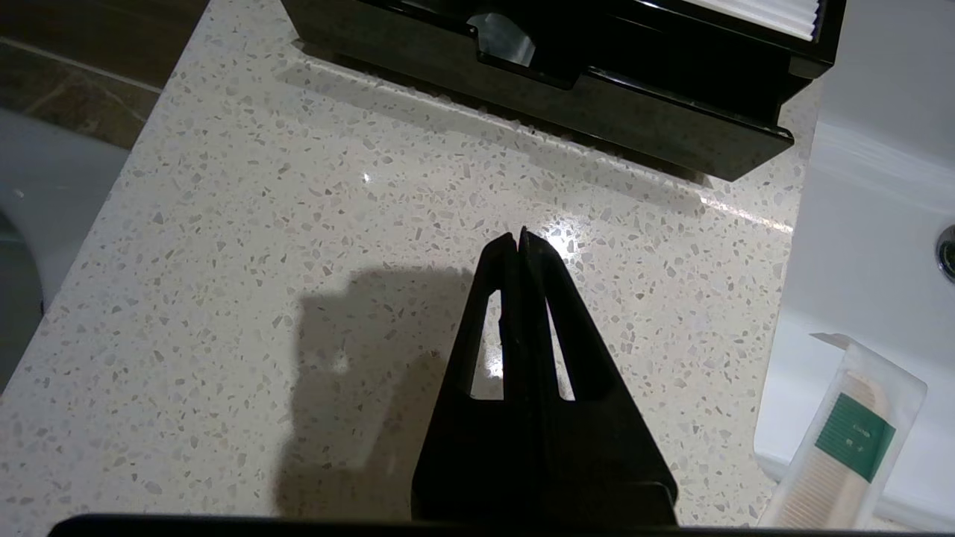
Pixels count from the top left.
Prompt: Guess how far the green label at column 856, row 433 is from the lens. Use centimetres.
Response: The camera is 21 centimetres from the green label at column 856, row 433.

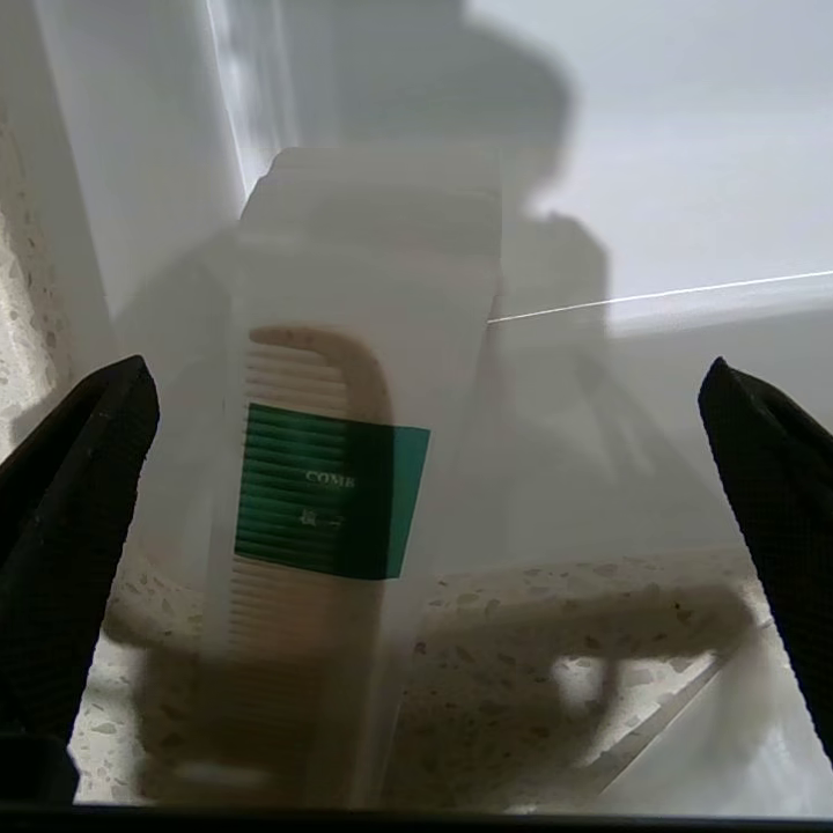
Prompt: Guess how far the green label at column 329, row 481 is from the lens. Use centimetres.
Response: The camera is 12 centimetres from the green label at column 329, row 481.

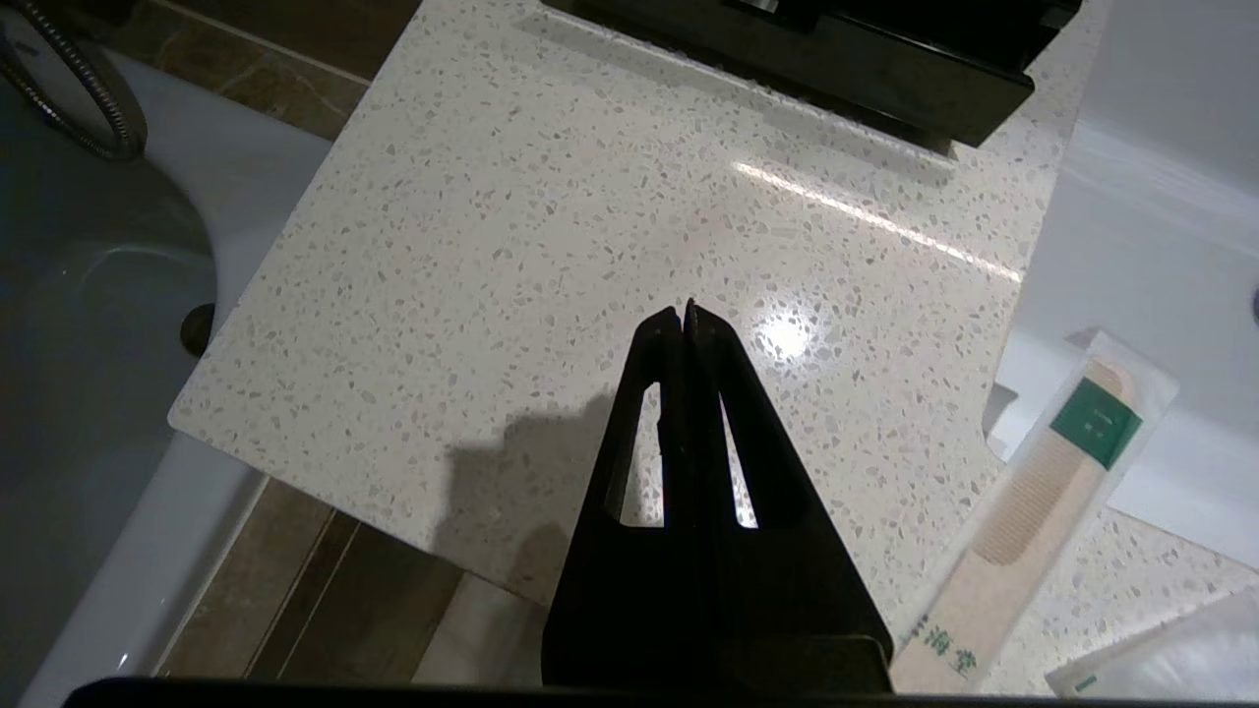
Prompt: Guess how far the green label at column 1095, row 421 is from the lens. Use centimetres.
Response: The camera is 26 centimetres from the green label at column 1095, row 421.

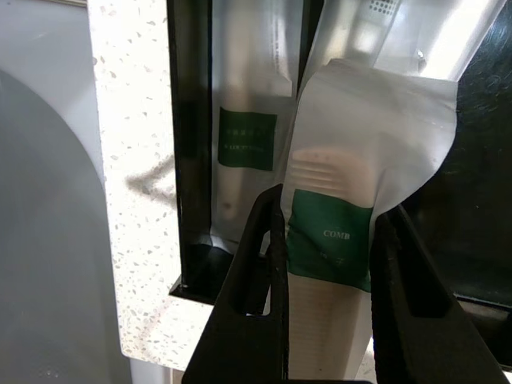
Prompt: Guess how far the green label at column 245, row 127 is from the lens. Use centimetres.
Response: The camera is 17 centimetres from the green label at column 245, row 127.

